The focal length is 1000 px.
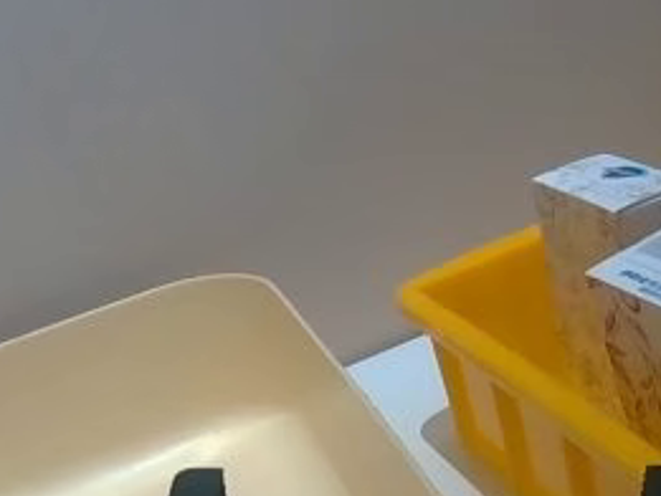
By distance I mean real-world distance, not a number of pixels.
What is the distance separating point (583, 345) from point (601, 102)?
0.623 feet

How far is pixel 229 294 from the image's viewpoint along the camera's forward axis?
1.487ft

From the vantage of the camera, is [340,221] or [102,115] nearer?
[102,115]

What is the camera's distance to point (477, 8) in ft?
1.611

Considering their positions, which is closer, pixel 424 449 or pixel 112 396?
pixel 424 449

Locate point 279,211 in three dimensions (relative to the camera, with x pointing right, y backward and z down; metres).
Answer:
(-0.024, -0.488, -0.017)

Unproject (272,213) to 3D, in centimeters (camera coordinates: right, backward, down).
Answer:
(-2.7, -48.7, -1.6)

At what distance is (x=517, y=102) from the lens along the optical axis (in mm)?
512

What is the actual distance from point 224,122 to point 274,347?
0.352ft

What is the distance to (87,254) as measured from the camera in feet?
1.528

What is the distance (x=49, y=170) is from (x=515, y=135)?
0.230 m

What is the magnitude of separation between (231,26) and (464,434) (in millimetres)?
208

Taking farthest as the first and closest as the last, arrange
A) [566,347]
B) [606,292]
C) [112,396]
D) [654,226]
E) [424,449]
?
[112,396] > [424,449] > [566,347] > [654,226] > [606,292]

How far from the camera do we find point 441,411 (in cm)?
45.0

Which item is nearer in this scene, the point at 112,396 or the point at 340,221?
the point at 112,396

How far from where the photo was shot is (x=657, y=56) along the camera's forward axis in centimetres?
53.0

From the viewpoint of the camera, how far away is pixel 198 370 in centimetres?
46.8

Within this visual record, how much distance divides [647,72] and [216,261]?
25.0 centimetres

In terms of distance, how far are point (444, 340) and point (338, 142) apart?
0.509ft

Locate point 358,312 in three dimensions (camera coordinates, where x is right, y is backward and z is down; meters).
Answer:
(0.015, -0.515, 0.034)

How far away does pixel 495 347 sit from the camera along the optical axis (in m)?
0.339

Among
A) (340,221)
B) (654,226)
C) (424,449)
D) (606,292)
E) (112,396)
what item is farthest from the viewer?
(340,221)

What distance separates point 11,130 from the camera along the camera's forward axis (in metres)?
0.442
